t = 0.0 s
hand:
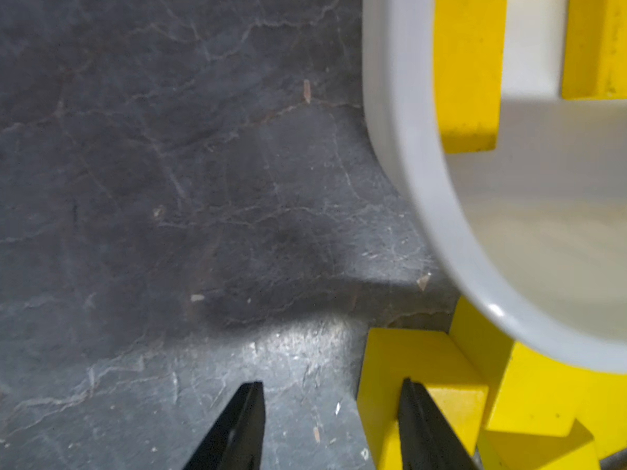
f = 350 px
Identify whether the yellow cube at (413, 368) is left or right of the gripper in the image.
right
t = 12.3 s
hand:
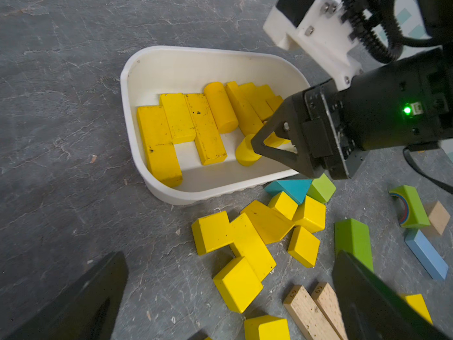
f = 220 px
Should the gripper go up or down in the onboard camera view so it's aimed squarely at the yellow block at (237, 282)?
down
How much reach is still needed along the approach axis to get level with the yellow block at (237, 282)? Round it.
around 2 inches
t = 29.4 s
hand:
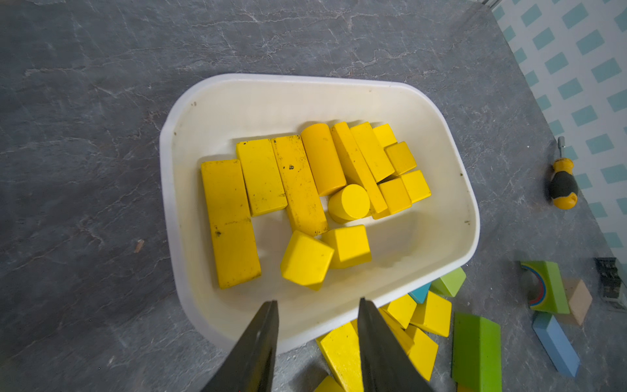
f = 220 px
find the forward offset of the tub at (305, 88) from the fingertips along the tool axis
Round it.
around 5 inches
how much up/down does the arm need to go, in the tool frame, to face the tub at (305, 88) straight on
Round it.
3 inches up
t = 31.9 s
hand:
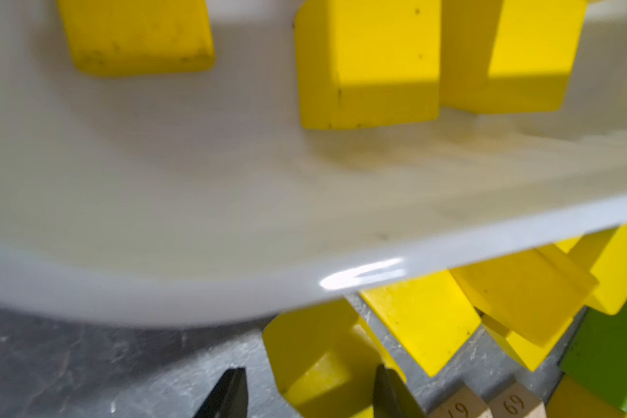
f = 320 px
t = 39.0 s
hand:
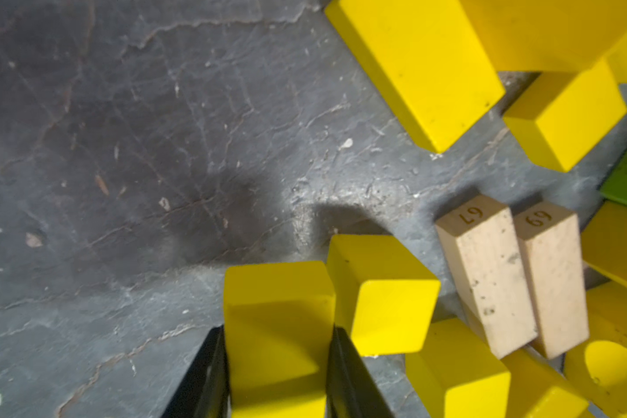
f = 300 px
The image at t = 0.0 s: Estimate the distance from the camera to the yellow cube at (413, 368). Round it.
around 4 inches
